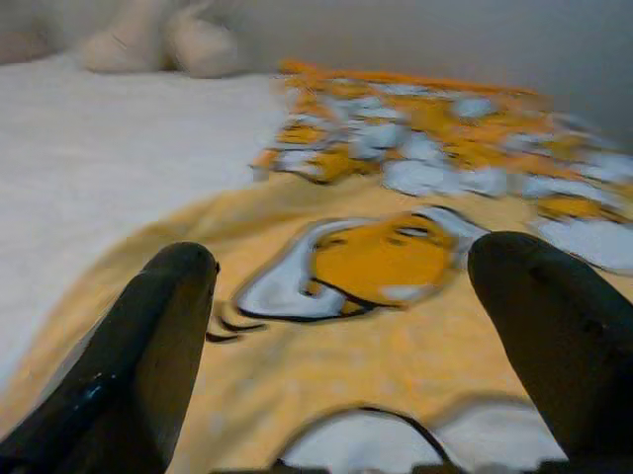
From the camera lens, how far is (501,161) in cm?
63.5

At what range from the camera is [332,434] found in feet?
0.78

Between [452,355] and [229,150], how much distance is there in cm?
51.4

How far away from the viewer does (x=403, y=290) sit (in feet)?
1.09

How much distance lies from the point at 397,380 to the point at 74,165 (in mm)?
574

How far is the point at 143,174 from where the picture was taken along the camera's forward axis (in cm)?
58.4

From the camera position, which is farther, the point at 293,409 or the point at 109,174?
the point at 109,174

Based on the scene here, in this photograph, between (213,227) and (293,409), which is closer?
(293,409)

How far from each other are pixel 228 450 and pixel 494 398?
16.9 cm

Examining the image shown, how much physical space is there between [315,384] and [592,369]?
0.21 metres

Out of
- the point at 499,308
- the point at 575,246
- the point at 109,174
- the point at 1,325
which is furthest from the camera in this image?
the point at 109,174

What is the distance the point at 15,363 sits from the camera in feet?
0.98

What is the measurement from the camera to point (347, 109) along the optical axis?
33.98 inches

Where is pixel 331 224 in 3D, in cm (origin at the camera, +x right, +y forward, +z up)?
(1.6, 40.7, 0.9)

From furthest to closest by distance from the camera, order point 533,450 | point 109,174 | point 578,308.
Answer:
point 109,174, point 533,450, point 578,308

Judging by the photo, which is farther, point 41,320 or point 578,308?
point 41,320

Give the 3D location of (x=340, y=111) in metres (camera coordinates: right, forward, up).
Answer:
(0.051, 0.835, 0.257)

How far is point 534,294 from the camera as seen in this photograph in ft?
0.26

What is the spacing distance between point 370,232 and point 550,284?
0.32m

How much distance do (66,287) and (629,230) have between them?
1.927ft

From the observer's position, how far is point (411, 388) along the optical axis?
0.864 ft

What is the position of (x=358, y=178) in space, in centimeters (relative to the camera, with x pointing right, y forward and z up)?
(5.5, 52.7, 7.3)

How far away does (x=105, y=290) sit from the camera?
0.29 m
